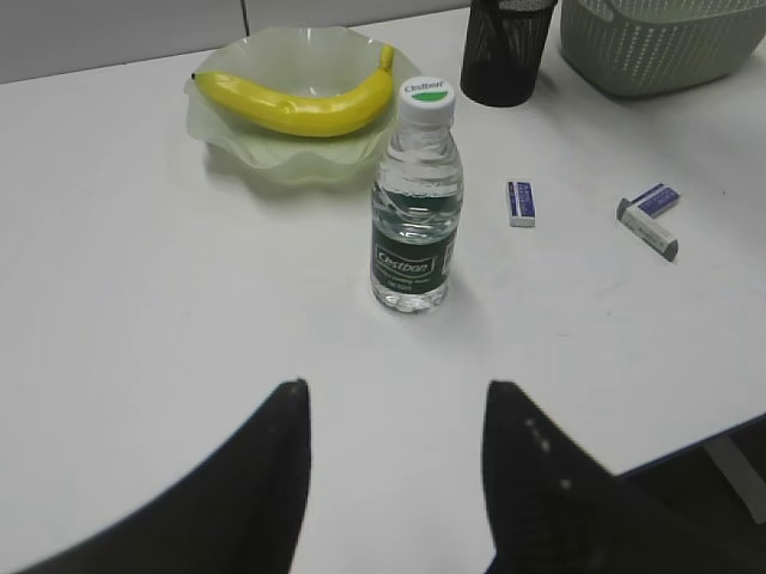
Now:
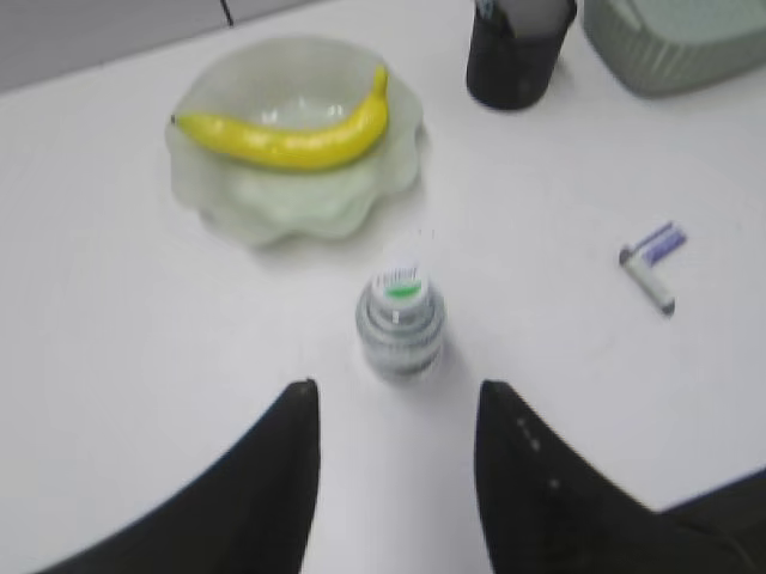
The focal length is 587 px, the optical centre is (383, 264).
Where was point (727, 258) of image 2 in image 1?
[718, 215]
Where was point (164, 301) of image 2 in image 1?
[159, 235]
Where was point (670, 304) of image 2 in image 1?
[673, 241]
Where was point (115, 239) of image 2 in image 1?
[114, 184]
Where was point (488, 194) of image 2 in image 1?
[487, 162]
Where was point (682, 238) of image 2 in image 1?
[676, 195]
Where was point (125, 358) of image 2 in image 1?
[109, 281]
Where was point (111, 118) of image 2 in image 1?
[125, 97]
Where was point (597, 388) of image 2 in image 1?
[612, 316]
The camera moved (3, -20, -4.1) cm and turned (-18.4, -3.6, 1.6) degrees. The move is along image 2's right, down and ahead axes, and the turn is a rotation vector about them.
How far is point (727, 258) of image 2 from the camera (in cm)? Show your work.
In image 1: (718, 215)
Lens distortion: small
Corrected for the turn = (718, 215) rotated by (18.4, 3.6, -1.6) degrees = (798, -6)
Disparity in y = -6 - 258 = -264 px
Pixels from centre = -6 - 264 = -270 px
Depth = (focal length * move down - pixels from centre * move ahead) / disparity = (587 * (-20) - (-270) * (-4.1)) / (-264) = (-11740 - 1107) / (-264) = -12847 / (-264) = 48.7 cm
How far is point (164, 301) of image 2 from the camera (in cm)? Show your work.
In image 1: (159, 235)
Lens distortion: small
Corrected for the turn = (159, 235) rotated by (18.4, 3.6, -1.6) degrees = (183, 45)
Disparity in y = 45 - 301 = -256 px
Pixels from centre = 45 - 264 = -219 px
Depth = (focal length * move down - pixels from centre * move ahead) / disparity = (587 * (-20) - (-219) * (-4.1)) / (-256) = (-11740 - 897.9) / (-256) = -12637.9 / (-256) = 49.4 cm
